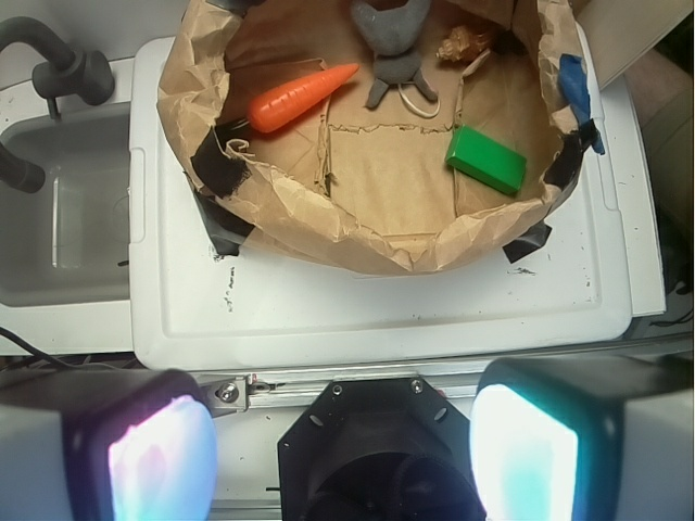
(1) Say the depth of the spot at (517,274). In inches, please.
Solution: Close to 11.2 in.
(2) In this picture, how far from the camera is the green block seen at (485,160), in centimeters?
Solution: 27.1 cm, roughly.
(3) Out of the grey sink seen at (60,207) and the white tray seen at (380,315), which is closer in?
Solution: The white tray, by the look of it.
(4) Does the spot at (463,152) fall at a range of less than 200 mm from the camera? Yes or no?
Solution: No
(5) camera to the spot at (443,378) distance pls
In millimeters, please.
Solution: Roughly 278 mm.
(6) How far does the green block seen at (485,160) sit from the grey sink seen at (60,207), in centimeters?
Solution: Around 43.6 cm, point to point.
